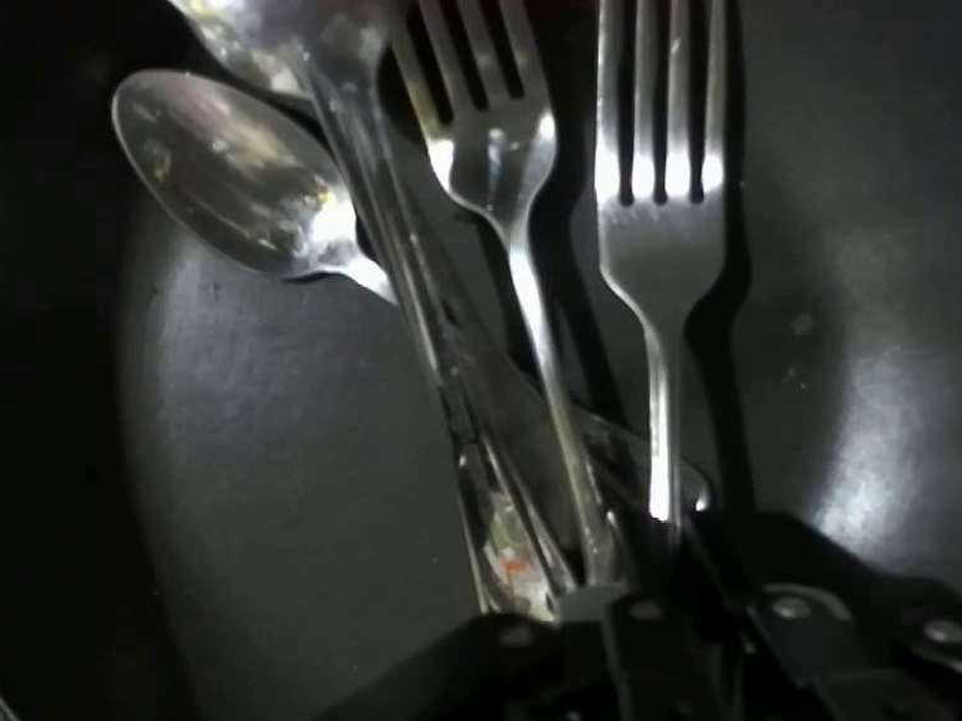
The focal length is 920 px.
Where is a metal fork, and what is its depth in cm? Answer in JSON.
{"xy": [658, 174], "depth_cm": 17.4}
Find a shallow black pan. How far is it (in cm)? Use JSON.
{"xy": [160, 458], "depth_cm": 19.1}
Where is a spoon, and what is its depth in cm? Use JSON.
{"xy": [238, 172], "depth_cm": 17.9}
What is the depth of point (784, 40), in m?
0.16
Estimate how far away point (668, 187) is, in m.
0.17
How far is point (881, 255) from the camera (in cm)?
17.0
